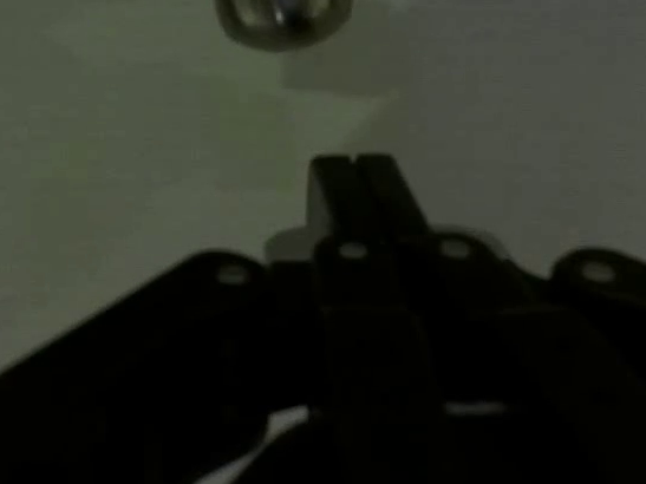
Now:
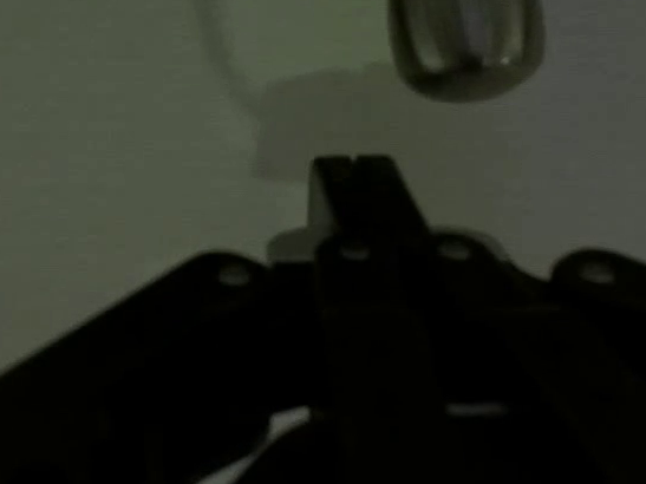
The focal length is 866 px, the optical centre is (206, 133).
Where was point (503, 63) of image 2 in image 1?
[313, 15]
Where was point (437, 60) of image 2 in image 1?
[253, 14]
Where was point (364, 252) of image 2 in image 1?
on the gripper
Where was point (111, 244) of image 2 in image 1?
[54, 169]
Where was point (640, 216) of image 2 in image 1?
[544, 127]
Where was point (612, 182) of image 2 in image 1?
[518, 95]
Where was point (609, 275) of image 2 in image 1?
on the gripper
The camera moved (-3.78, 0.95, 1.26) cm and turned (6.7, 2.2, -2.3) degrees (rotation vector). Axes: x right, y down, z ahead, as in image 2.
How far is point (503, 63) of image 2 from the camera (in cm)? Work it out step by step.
In image 1: (313, 15)
Lens distortion: small
Without the rotation = (313, 15) rotated by (-6.7, -2.2, 2.3) degrees = (281, 121)
Parallax in x = 281 − 503 = -222 px
Pixels from centre = 281 − 206 = 75 px
Depth = (focal length × move right − pixels from centre × move ahead) ÷ parallax = (866 × (-3.78) − 75 × 1.26) ÷ (-222) = (-3273.48 − 94.5) ÷ (-222) = -3367.98 ÷ (-222) = 15.2 cm
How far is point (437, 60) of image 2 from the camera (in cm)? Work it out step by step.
In image 1: (253, 14)
Lens distortion: small
Without the rotation = (253, 14) rotated by (-6.7, -2.2, 2.3) degrees = (222, 117)
Parallax in x = 222 − 437 = -215 px
Pixels from centre = 222 − 206 = 16 px
Depth = (focal length × move right − pixels from centre × move ahead) ÷ parallax = (866 × (-3.78) − 16 × 1.26) ÷ (-215) = (-3273.48 − 20.16) ÷ (-215) = -3293.64 ÷ (-215) = 15.3 cm
